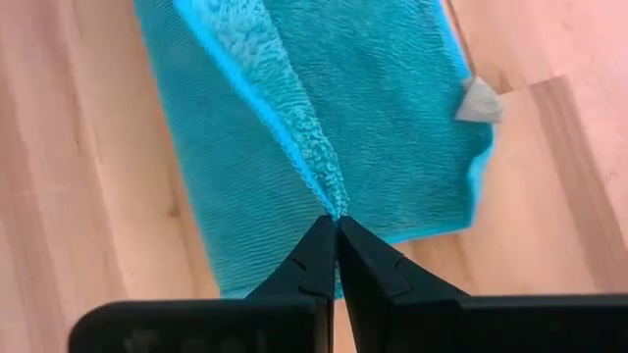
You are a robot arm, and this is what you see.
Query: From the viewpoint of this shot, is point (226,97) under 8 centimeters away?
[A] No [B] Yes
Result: A
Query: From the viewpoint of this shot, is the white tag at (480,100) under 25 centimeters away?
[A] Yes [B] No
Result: A
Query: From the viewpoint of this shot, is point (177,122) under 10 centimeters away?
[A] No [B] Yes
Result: A
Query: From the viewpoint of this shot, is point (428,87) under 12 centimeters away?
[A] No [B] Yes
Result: A
